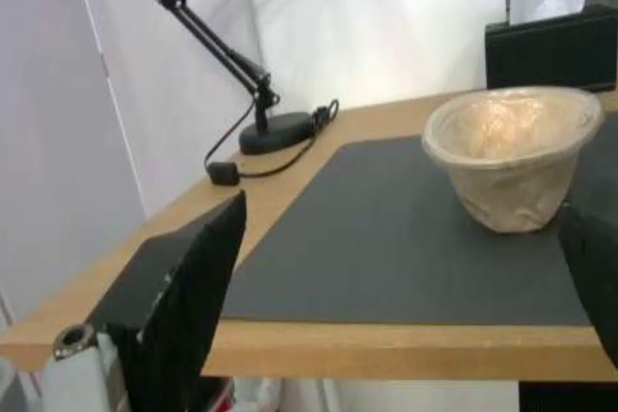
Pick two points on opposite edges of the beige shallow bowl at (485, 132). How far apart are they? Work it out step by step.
Real span ~ 13.5 cm
Edge pixels: (437, 109), (572, 176)
Span in the image = sqrt((572 - 437)**2 + (176 - 109)**2) = 151 px
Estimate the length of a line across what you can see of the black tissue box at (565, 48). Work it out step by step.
Real span ~ 19.6 cm
Edge pixels: (485, 48), (616, 48)
Span in the image = 616 - 485 = 131 px
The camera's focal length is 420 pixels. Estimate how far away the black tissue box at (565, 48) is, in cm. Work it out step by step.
Depth = focal length * real span / span in the image = 420 * 19.6 / 131 = 62.8 cm
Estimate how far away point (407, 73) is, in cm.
87.5
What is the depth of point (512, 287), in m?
0.310
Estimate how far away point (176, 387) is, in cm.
8.9
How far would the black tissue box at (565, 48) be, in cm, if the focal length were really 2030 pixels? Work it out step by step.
Depth = focal length * real span / span in the image = 2030 * 19.6 / 131 = 303.7 cm
